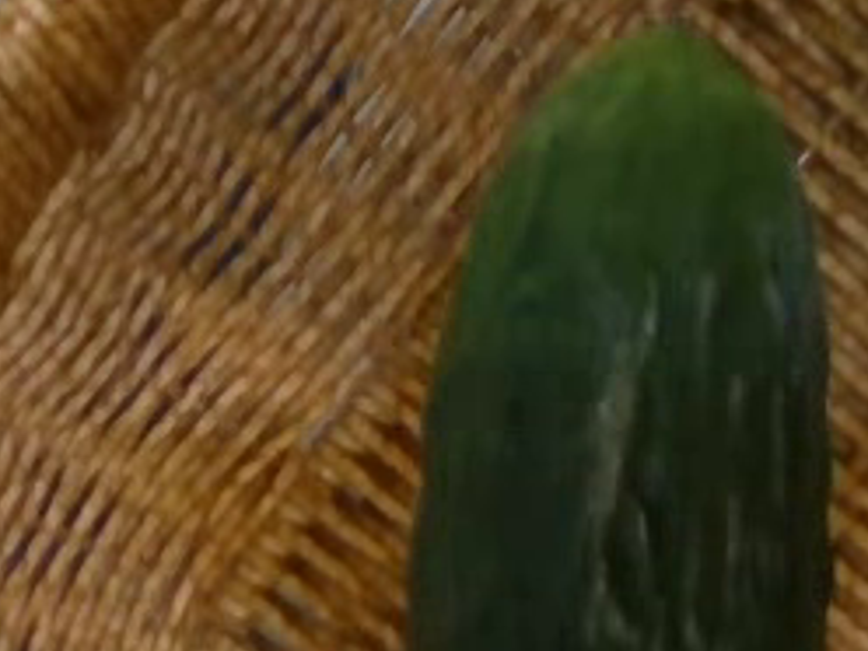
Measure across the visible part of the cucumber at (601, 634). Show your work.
Real size ≈ 3.2 cm
Endpoints: (411, 635), (823, 633)
Size in the image = sqrt((823 - 411)^2 + (635 - 633)^2) = 412 px
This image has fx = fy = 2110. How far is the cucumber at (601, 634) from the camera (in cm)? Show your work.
Distance from the camera = focal length * real size / size in the image = 2110 * 3.2 / 412 = 16.4 cm
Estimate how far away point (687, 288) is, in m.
0.156
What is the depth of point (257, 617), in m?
0.288
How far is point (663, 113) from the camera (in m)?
0.162
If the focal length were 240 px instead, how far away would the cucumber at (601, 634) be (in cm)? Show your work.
Distance from the camera = focal length * real size / size in the image = 240 * 3.2 / 412 = 1.9 cm
